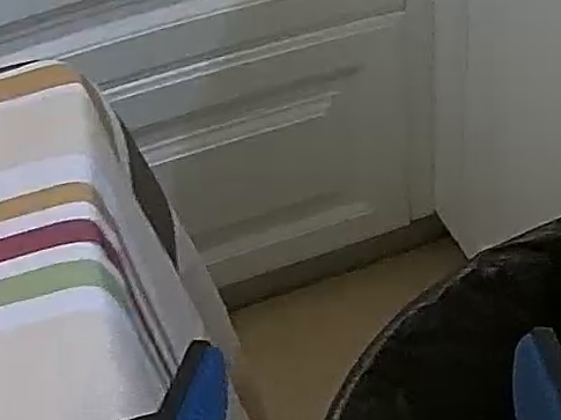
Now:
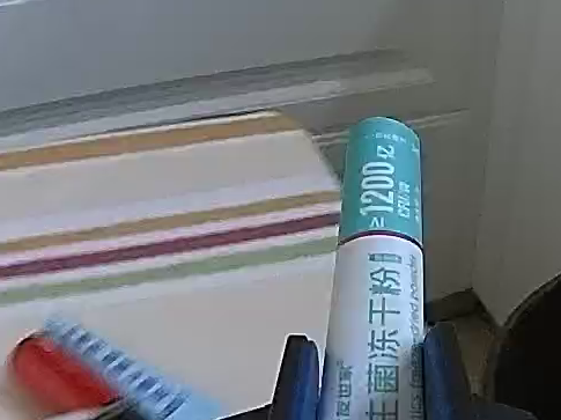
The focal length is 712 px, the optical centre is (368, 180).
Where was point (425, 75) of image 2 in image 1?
out of view
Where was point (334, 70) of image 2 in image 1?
out of view
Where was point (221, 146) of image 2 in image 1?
out of view
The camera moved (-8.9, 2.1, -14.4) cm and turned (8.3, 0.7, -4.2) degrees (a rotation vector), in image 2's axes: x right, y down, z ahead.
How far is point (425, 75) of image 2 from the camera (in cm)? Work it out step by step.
Match in image 1: out of view, so can't triangulate
Depth ~ 85.2 cm
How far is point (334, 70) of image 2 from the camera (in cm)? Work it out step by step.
Match in image 1: out of view, so can't triangulate
Depth ~ 80.4 cm
